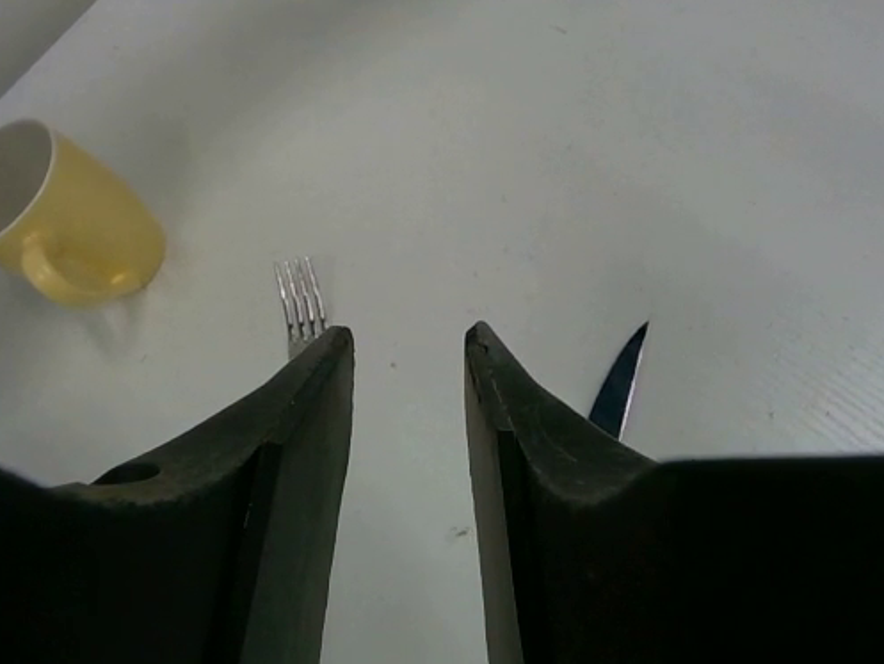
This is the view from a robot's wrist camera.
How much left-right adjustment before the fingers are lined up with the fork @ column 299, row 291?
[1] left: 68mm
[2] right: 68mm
1
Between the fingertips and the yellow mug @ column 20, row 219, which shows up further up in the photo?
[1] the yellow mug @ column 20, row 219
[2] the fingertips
1
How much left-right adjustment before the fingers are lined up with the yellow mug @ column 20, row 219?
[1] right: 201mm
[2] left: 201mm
2
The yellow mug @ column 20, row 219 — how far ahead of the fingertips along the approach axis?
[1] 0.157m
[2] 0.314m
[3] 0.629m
1
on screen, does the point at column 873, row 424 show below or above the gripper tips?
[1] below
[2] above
1
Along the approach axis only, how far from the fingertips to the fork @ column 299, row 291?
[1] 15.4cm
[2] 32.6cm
1
